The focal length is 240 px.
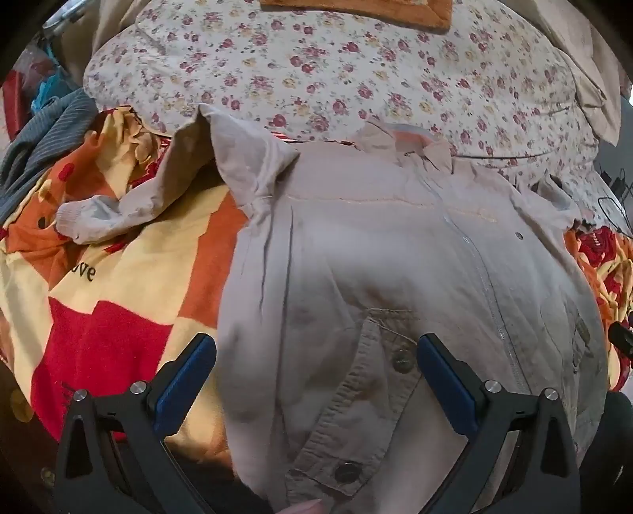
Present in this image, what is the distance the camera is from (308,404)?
12.8 cm

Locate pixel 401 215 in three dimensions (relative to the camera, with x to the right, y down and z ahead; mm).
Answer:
(91, -54, 248)

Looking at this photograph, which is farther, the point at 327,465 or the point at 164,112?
the point at 164,112

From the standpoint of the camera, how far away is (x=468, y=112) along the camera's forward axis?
0.352 m

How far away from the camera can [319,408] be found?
0.127 metres

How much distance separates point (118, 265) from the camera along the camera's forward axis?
0.557 feet

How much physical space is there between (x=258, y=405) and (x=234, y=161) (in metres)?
0.193

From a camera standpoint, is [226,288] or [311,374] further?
[226,288]

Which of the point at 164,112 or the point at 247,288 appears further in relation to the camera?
the point at 164,112

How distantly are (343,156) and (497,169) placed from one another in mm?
364

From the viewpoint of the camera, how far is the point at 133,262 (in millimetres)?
174

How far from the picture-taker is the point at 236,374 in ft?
0.434

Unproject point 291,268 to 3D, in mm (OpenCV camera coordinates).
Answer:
(-19, 3, 190)

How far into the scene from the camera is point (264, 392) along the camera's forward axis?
0.128m

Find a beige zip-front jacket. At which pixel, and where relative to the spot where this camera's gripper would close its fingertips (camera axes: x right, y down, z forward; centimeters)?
[376,257], offset (5.1, -4.1, 7.2)

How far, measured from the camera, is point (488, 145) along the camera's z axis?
370 millimetres

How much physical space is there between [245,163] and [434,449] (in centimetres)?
26.9

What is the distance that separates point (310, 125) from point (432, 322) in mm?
380
